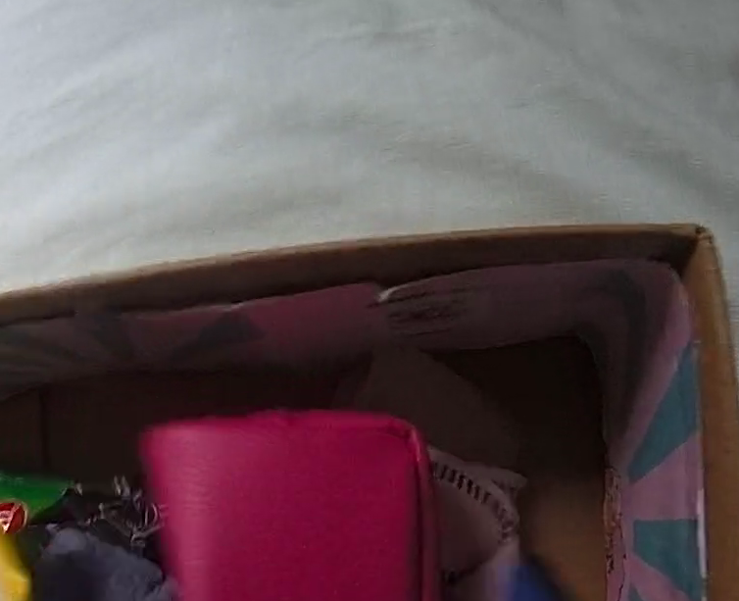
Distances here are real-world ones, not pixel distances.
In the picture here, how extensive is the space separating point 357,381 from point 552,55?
15.6 cm

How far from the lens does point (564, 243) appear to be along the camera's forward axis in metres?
0.11

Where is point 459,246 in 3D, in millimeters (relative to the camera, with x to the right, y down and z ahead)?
(17, -11, 115)

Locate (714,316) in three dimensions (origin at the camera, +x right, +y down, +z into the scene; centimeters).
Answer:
(6.7, 0.0, 10.4)

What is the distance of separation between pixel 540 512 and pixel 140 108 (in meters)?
0.23

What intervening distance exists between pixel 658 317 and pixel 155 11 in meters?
0.26

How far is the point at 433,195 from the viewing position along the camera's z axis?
0.22 meters

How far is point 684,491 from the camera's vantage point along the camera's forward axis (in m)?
0.11

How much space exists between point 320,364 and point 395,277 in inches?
2.95

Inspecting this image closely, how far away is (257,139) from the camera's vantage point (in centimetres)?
23.4

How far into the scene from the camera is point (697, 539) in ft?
0.34

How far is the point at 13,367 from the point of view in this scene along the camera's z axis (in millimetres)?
179

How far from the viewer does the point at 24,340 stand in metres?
0.15

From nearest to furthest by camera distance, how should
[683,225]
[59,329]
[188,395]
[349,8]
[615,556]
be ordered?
1. [683,225]
2. [59,329]
3. [615,556]
4. [188,395]
5. [349,8]

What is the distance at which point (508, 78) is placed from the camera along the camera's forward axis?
0.23 m

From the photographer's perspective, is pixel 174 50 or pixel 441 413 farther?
pixel 174 50

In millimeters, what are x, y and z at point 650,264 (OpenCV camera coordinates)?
(58, -9, 116)

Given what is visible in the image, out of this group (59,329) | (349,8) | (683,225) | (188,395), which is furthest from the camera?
(349,8)

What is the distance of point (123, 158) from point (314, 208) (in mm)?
91

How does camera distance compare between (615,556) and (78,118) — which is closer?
(615,556)

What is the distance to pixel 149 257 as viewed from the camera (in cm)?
22.9

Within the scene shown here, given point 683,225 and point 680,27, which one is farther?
point 680,27

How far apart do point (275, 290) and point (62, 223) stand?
0.17 m
